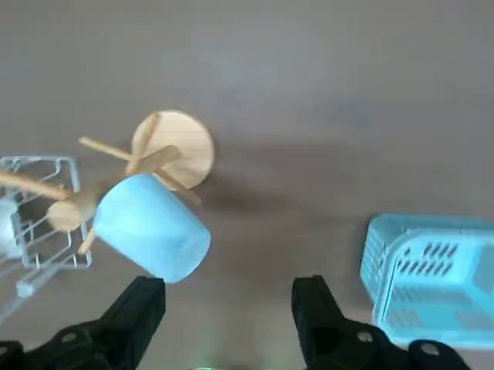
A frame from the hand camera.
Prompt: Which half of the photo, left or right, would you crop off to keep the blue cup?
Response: right

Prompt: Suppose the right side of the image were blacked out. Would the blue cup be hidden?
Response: no

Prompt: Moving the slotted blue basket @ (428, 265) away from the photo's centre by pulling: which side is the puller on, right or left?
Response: right

